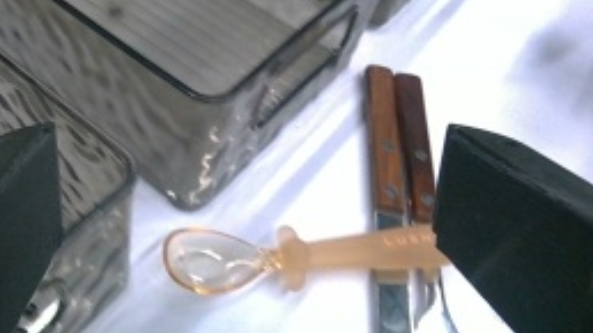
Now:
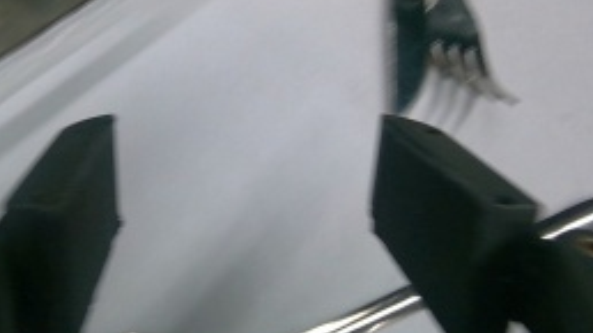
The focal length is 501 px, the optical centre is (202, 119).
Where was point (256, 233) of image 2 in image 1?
out of view
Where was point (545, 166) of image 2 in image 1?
out of view
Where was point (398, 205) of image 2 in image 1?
on the gripper
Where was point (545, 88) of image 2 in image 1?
out of view
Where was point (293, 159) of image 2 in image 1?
out of view
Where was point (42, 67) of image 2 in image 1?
out of view
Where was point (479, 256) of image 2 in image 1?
on the gripper
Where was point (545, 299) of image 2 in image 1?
on the gripper
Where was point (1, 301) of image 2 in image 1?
on the gripper
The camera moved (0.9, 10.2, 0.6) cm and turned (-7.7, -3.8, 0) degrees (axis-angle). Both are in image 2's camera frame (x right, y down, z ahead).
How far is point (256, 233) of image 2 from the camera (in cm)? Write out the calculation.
Same point in image 1: out of view, so can't triangulate
Depth ≈ 15.0 cm
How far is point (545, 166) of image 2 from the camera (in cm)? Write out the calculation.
Same point in image 1: out of view, so can't triangulate
Depth ≈ 16.7 cm
